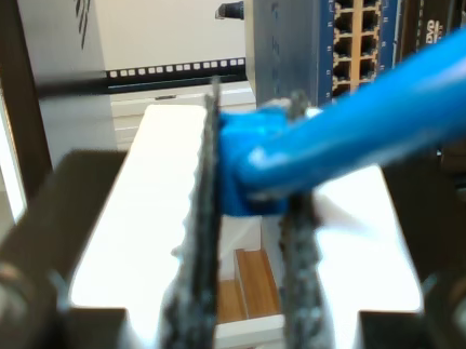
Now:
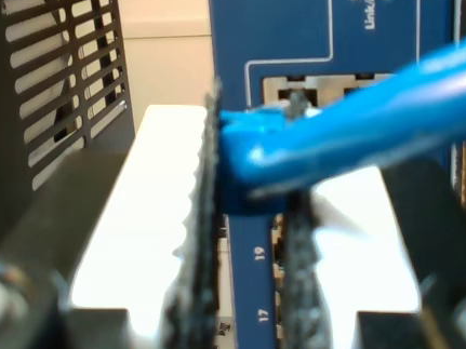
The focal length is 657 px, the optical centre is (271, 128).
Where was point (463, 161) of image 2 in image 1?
[404, 8]
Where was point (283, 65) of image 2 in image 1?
out of view
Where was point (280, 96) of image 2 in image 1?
out of view
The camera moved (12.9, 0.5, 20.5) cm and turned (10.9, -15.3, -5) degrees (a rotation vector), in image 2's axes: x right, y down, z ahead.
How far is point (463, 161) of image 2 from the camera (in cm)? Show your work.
In image 1: (404, 8)
Lens distortion: small
With the camera's turn undone = (404, 8) rotated by (-10.9, 15.3, 5) degrees = (604, 151)
Shift in x = 604 - 463 = 141 px
Pixels from centre = 604 - 271 = 333 px
Depth = (focal length * move right - pixels from centre * move ahead) / shift = (657 * 12.9 - 333 * 20.5) / 141 = (8475.3 - 6826.5) / 141 = 1648.8 / 141 = 11.7 cm
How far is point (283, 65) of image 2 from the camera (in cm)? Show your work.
In image 1: out of view, so can't triangulate
Depth ~ 12.3 cm
